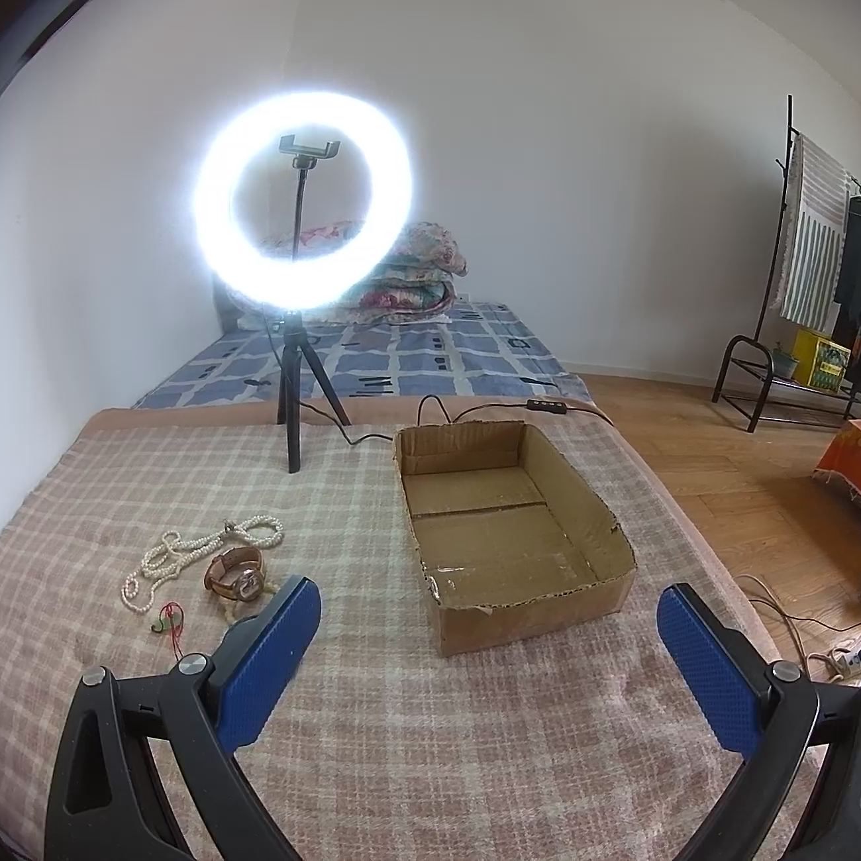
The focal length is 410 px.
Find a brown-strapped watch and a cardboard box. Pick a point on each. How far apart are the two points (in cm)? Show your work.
Brown-strapped watch: pixel (233, 581), depth ≈ 31.6 cm
Cardboard box: pixel (520, 548), depth ≈ 39.4 cm
Gap in the image plane ≈ 27.0 cm
Depth gap = 39.4 − 31.6 = 7.8 cm
Straight-line distance = √(gap in the image plane² + depth gap²) = √(27.0² + 7.8²) = 28.1 cm
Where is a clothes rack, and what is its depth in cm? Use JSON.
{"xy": [759, 371], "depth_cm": 158.7}
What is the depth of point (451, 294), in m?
1.18
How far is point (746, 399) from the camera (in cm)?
188.1
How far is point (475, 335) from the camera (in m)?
1.16
